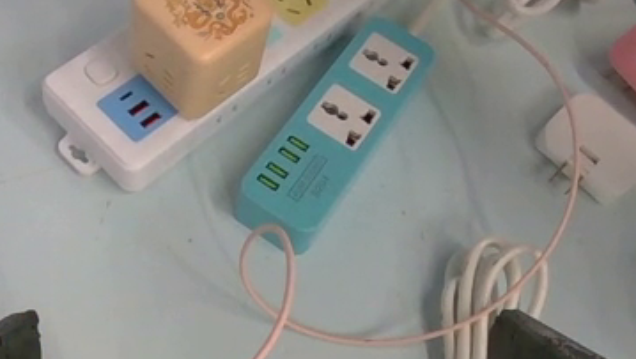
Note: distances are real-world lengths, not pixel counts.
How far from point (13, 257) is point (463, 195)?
0.27m

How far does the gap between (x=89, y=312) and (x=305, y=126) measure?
0.16 meters

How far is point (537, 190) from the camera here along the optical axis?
487mm

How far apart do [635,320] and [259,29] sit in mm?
277

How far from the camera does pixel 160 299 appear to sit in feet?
1.32

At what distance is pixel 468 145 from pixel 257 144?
135 mm

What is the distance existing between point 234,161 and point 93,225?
0.09m

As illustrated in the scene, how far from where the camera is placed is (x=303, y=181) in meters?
0.42

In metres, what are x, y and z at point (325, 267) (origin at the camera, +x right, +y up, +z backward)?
(0.003, -0.051, -0.431)

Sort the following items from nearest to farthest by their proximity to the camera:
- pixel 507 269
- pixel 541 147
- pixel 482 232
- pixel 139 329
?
pixel 139 329
pixel 507 269
pixel 482 232
pixel 541 147

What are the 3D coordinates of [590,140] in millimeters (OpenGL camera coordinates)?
(171, 24, -495)

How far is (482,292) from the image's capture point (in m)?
0.41

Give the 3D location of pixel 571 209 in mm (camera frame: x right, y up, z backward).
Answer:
(154, -19, -475)

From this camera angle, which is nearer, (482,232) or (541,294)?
(541,294)

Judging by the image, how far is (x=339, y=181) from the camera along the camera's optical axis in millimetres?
425

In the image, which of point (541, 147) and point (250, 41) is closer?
point (250, 41)

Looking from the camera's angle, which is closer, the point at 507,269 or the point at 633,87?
the point at 507,269

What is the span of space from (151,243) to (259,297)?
68 millimetres

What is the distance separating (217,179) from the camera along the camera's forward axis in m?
0.44

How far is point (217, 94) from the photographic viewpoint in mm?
416

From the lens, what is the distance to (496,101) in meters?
0.52

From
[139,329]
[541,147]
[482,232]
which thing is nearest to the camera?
[139,329]

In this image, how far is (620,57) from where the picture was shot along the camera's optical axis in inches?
20.30
